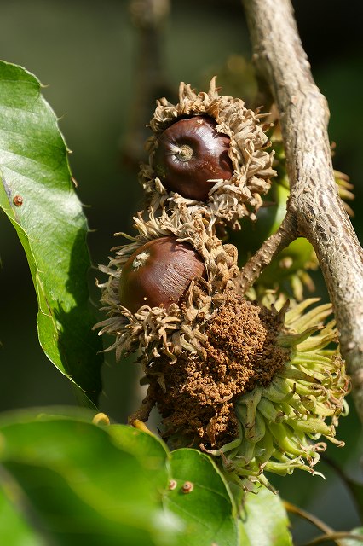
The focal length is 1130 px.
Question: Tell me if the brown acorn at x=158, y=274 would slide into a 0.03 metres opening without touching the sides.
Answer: yes

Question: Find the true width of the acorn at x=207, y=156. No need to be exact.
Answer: 0.03 metres

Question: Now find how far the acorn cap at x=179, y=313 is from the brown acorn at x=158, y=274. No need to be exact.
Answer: 0.01 metres

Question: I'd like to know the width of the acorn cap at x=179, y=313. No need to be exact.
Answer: 0.03 metres

